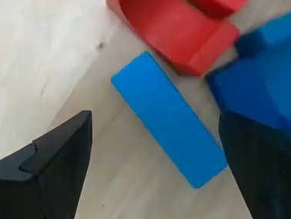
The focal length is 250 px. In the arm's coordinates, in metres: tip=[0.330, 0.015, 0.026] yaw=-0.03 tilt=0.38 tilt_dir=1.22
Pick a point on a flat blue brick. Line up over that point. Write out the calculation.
Flat blue brick: pixel (170, 120)
Going straight down, the gripper lands at: (147, 120)
Gap right in the picture ≈ 0.012 m
Gap up in the picture ≈ 0.000 m
Picture right, in the arm's axes = (cos(yaw), sin(yaw)) = (cos(-0.03), sin(-0.03)) = (1.000, -0.030)
Picture up, in the arm's axes = (-sin(yaw), cos(yaw)) = (0.030, 1.000)
Move = gap right × picture right + gap up × picture up = 0.012 × (1.000, -0.030) + 0.000 × (0.030, 1.000) = (0.012, 0.000) m
New position = tip + move = (0.330, 0.015) + (0.012, 0.000) = (0.342, 0.015) m
Distance to move = √(0.012² + 0.000²) = 0.012 m
Lined up before moving (within 0.02 m)? 0.012 < 0.02, so yes
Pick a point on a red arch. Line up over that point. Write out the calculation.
Red arch: pixel (185, 8)
Going straight down, the gripper lands at: (147, 120)
Gap right in the picture ≈ 0.020 m
Gap up in the picture ≈ 0.057 m
Picture right, in the arm's axes = (cos(yaw), sin(yaw)) = (cos(-0.03), sin(-0.03)) = (1.000, -0.030)
Picture up, in the arm's axes = (-sin(yaw), cos(yaw)) = (0.030, 1.000)
Move = gap right × picture right + gap up × picture up = 0.020 × (1.000, -0.030) + 0.057 × (0.030, 1.000) = (0.022, 0.056) m
New position = tip + move = (0.330, 0.015) + (0.022, 0.056) = (0.352, 0.071) m
Distance to move = √(0.022² + 0.056²) = 0.060 m
Lined up before moving (within 0.02 m)? 0.060 ≥ 0.02, so no
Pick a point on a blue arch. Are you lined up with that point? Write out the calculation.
Blue arch: pixel (281, 91)
Going straight down, the gripper lands at: (147, 120)
Gap right in the picture ≈ 0.073 m
Gap up in the picture ≈ 0.014 m
Picture right, in the arm's axes = (cos(yaw), sin(yaw)) = (cos(-0.03), sin(-0.03)) = (1.000, -0.030)
Picture up, in the arm's axes = (-sin(yaw), cos(yaw)) = (0.030, 1.000)
Move = gap right × picture right + gap up × picture up = 0.073 × (1.000, -0.030) + 0.014 × (0.030, 1.000) = (0.073, 0.012) m
New position = tip + move = (0.330, 0.015) + (0.073, 0.012) = (0.403, 0.027) m
Distance to move = √(0.073² + 0.012²) = 0.074 m
Lined up (within 0.02 m)? 0.074 ≥ 0.02, so no
